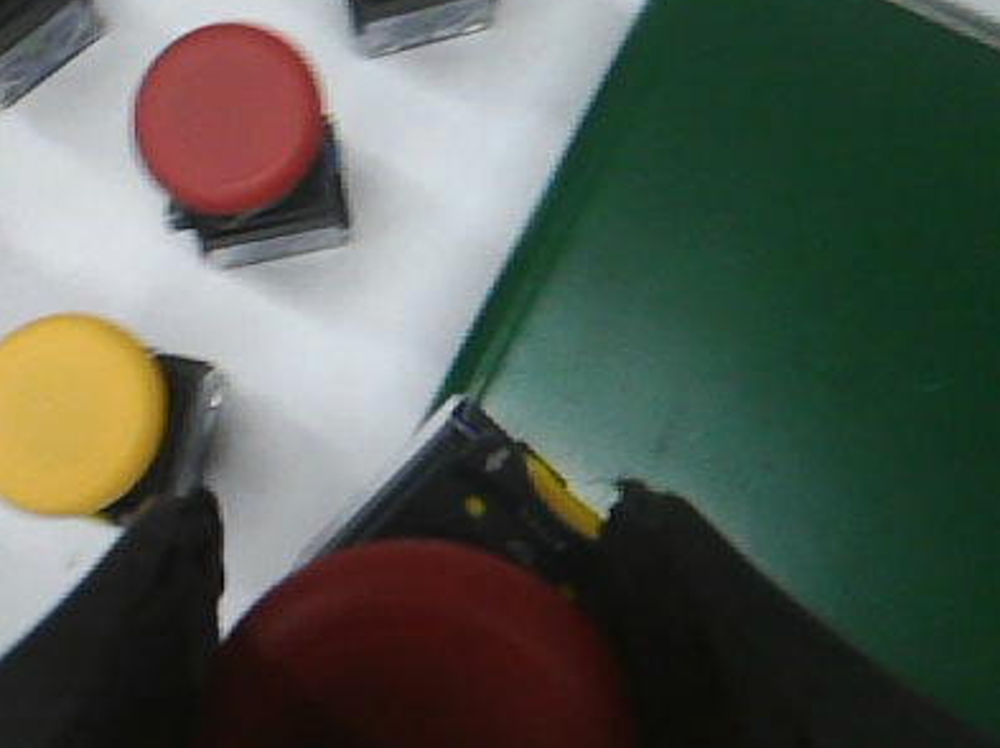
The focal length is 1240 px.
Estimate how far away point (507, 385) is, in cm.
24.0
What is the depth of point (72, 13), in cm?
30.8
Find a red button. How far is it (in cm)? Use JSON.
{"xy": [227, 108], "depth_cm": 24.5}
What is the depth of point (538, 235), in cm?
24.7
